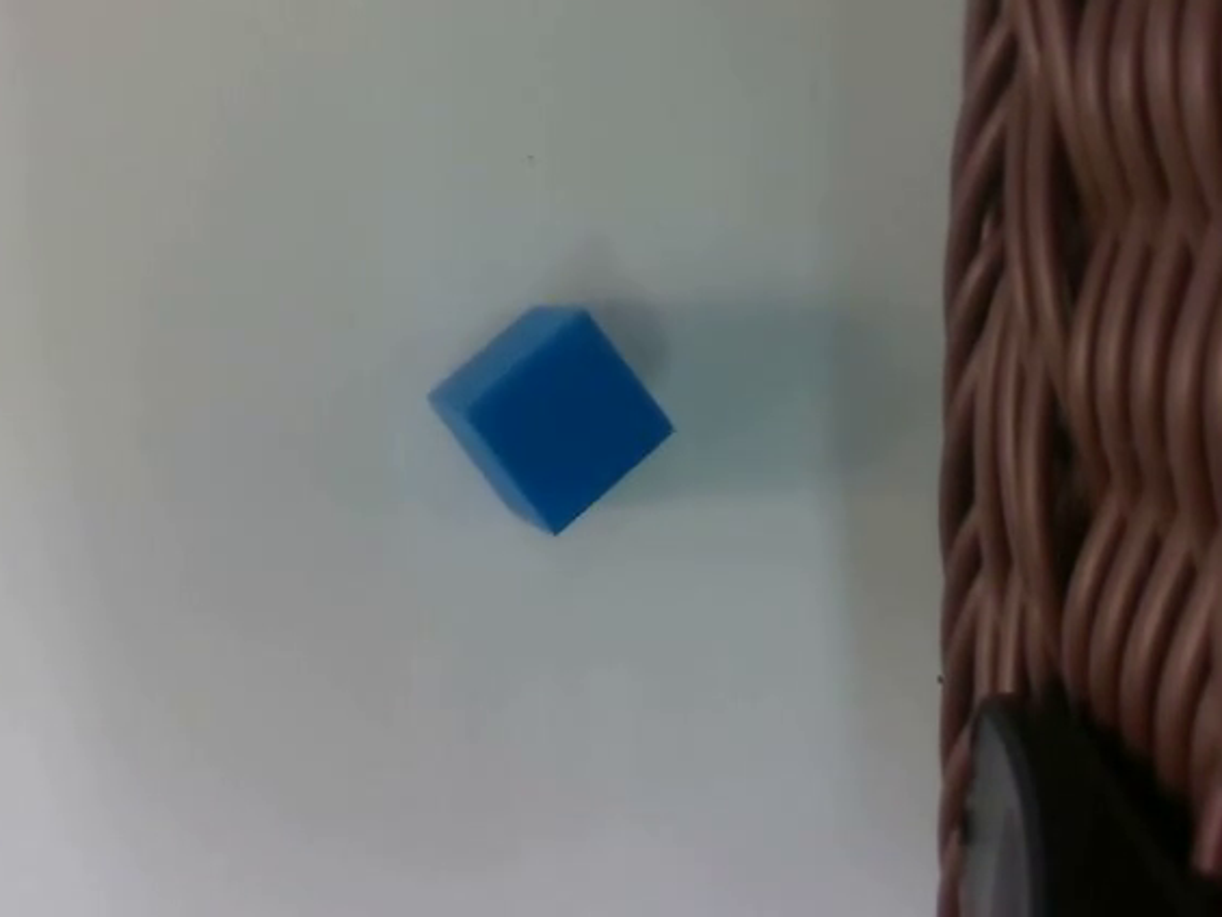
What would you say the width of the small blue block is?
Answer: roughly 1.3 inches
Camera distance of the small blue block?
Answer: roughly 9.6 inches
